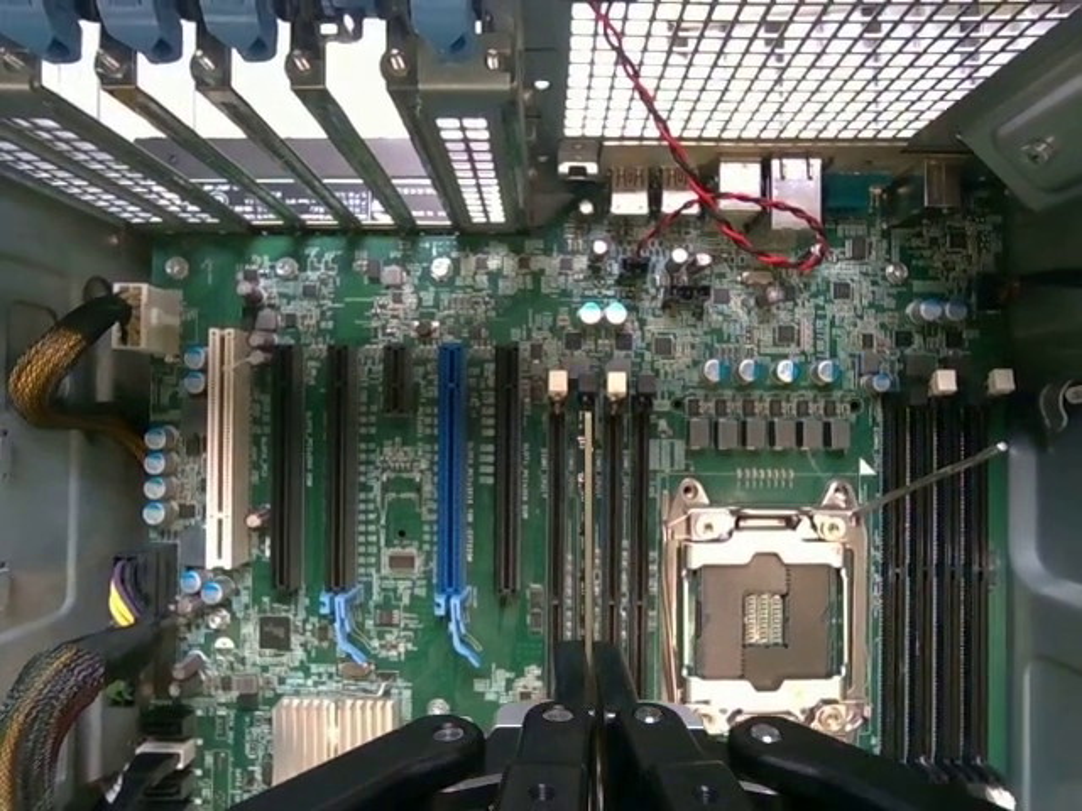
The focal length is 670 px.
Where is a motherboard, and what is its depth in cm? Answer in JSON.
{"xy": [445, 457], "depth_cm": 24.2}
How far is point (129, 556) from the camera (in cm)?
22.5
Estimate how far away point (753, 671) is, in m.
0.244
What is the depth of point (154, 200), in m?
0.214
